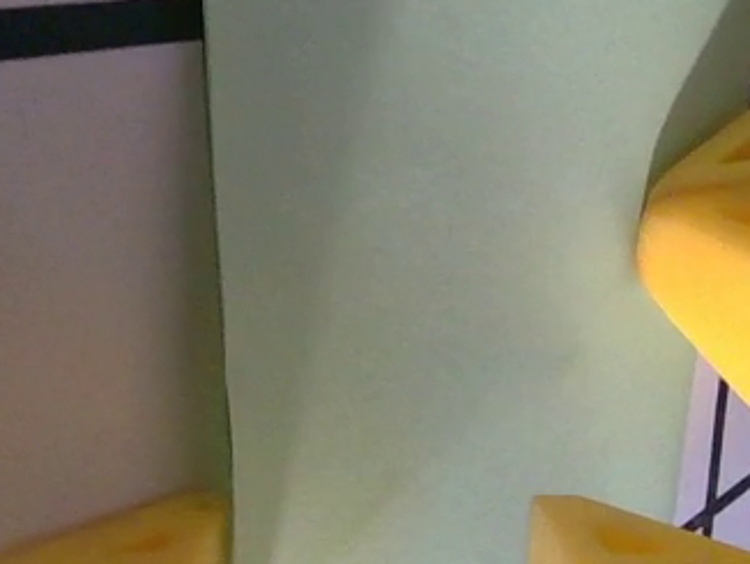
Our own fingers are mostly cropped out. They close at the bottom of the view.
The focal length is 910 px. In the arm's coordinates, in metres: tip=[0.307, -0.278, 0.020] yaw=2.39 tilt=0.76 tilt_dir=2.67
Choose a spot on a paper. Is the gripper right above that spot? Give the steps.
Paper: at (442, 155)
Where the gripper would land: (313, 491)
Gap right in the picture ~ 0.019 m
Gap up in the picture ~ 0.035 m
Picture right, in the arm's axes = (cos(yaw), sin(yaw)) = (cos(2.39), sin(2.39)) = (-0.731, 0.683)
Picture up, in the arm's axes = (-sin(yaw), cos(yaw)) = (-0.683, -0.731)
Move = gap right * picture right + gap up * picture up = 0.019 * (-0.731, 0.683) + 0.035 * (-0.683, -0.731) = (-0.038, -0.013) m
New position = tip + move = (0.307, -0.278) + (-0.038, -0.013) = (0.269, -0.291) m
Length of the move = sqrt((-0.038)**2 + (-0.013)**2) = 0.040 m
Lined up (within 0.02 m)? 0.040 >= 0.02, so no
